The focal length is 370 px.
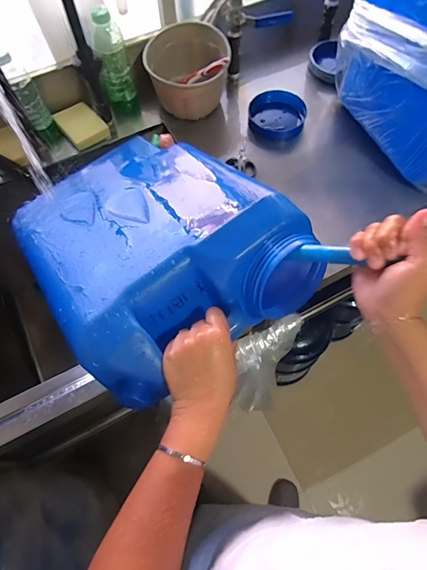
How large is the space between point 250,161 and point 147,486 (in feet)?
1.982

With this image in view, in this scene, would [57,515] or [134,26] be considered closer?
[57,515]

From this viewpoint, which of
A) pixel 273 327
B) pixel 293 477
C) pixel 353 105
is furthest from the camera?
pixel 293 477

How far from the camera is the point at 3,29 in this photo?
797 mm

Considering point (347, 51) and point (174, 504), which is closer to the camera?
point (174, 504)

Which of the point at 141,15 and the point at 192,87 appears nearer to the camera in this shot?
the point at 192,87

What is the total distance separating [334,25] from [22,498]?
1.191 meters

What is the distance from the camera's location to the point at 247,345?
0.875 metres

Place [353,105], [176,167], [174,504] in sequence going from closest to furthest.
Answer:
[174,504]
[176,167]
[353,105]

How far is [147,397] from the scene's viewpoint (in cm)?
41.2

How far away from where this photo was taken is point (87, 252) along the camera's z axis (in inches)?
18.41

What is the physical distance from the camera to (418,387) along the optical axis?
358mm

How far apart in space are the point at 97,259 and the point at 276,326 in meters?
0.540

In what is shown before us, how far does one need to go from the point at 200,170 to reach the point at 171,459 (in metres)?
0.373

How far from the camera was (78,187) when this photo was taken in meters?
0.578

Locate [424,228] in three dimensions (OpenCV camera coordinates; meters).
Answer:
(0.197, -0.052, 0.342)

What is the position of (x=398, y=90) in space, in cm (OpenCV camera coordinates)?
(31.0, -32.6, 61.8)

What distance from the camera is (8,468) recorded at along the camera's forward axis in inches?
26.80

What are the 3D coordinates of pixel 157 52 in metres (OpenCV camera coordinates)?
(-0.116, -0.481, 0.769)

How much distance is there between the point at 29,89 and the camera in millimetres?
706

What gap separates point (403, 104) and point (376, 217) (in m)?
0.202

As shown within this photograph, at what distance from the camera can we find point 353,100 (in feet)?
2.416

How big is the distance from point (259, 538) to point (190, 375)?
157mm
